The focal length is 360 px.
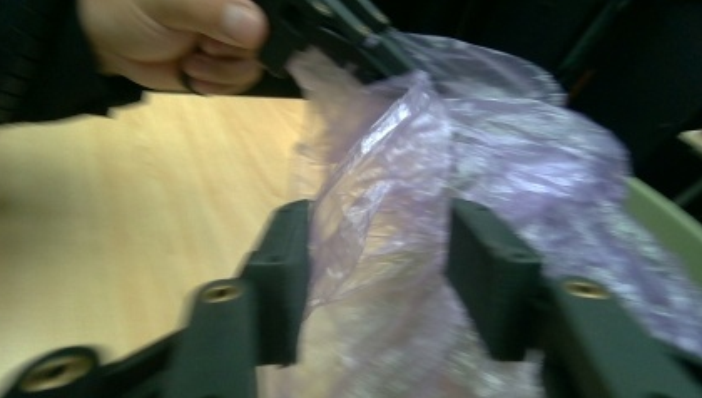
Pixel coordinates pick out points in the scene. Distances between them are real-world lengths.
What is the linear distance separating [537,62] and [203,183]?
1473 mm

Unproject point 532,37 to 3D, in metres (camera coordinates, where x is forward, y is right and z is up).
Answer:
(1.412, 0.707, 0.630)

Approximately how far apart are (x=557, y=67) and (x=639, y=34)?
0.331 metres

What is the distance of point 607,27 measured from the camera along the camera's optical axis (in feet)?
5.552

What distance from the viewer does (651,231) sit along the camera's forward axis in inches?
10.52

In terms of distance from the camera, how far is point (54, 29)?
7.13 inches

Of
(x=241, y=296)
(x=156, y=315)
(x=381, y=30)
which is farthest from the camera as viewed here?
(x=156, y=315)

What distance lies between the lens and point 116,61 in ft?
0.641

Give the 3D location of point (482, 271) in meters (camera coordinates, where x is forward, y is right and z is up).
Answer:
(0.078, 0.028, -0.016)

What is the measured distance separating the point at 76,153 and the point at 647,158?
1.791m

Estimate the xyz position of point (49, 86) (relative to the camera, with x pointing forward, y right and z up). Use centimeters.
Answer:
(19.7, -16.6, 6.2)

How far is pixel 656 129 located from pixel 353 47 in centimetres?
169.9

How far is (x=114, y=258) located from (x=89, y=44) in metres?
0.178

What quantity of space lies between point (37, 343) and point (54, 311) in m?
0.023

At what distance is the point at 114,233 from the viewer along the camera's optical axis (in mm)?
311

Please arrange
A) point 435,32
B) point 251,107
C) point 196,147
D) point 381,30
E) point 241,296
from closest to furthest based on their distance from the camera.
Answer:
point 241,296 → point 381,30 → point 196,147 → point 251,107 → point 435,32

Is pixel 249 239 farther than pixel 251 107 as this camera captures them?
No

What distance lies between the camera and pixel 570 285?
6.8cm

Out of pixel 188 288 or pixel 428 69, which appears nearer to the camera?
pixel 428 69

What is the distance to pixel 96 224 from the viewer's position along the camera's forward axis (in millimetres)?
311

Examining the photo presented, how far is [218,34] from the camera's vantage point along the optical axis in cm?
16.0

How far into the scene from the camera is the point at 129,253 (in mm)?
303

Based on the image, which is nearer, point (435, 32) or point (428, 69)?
point (428, 69)
